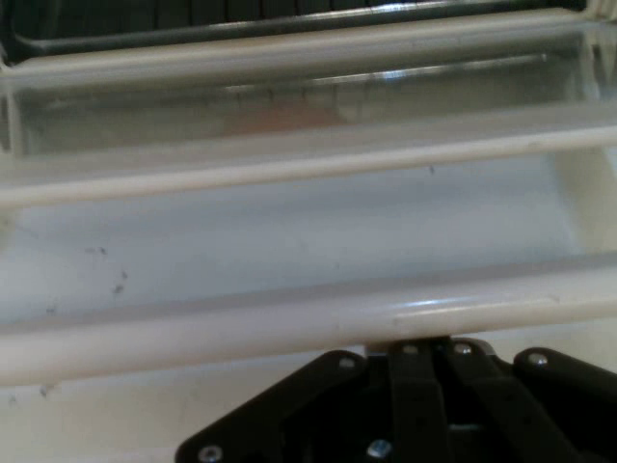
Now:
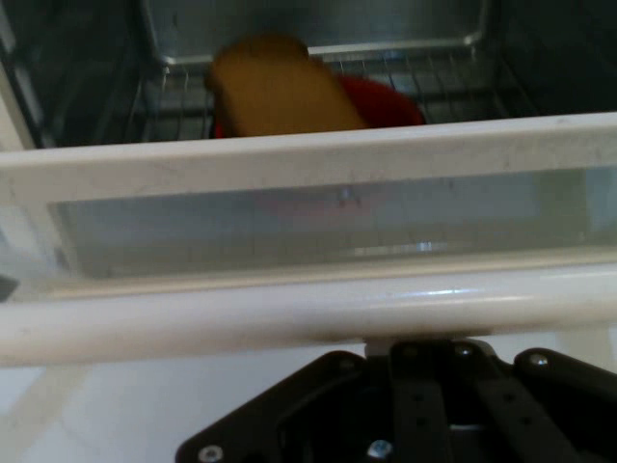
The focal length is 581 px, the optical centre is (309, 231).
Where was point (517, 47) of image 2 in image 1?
out of view
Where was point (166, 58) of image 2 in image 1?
out of view
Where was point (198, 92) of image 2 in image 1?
out of view
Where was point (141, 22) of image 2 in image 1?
out of view
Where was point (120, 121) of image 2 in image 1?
out of view
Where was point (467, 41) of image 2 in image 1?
out of view
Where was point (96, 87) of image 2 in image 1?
out of view
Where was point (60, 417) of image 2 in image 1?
out of view
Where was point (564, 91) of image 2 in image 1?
out of view
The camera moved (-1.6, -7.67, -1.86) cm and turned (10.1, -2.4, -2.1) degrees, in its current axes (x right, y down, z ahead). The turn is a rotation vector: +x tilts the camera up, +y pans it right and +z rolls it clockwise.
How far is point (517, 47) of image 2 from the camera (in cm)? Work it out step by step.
Same point in image 1: out of view, so can't triangulate
Depth by eye ≈ 57.7 cm
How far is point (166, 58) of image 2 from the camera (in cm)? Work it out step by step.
Same point in image 1: out of view, so can't triangulate
Depth by eye ≈ 64.0 cm
